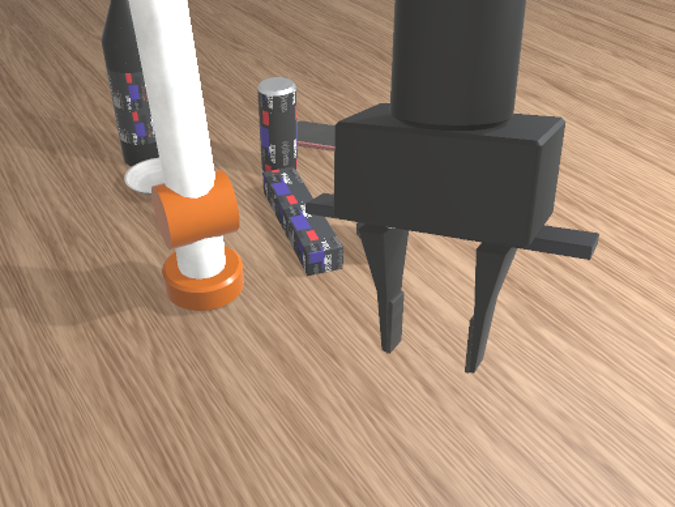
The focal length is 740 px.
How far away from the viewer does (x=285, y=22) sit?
157.1cm

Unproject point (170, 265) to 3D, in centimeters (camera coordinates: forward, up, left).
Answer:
(85.1, -1.4, 19.5)

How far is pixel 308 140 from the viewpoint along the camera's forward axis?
45.21 inches

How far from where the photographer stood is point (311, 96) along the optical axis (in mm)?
1292

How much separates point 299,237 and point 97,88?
24.97 inches

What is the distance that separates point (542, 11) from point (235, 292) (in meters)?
1.09

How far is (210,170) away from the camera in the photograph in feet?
2.56

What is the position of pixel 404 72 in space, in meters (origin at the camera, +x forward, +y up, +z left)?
(0.316, 0.075, -0.027)

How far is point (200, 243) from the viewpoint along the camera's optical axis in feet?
2.64

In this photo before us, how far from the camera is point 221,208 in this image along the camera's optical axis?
784 mm

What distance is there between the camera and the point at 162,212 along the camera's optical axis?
2.547 feet

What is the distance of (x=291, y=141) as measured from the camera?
1.05 metres

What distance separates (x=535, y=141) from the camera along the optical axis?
0.983ft

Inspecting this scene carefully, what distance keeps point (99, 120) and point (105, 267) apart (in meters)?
0.41

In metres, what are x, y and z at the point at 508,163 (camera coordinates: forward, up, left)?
(0.305, 0.036, -0.068)

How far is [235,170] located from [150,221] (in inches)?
6.60
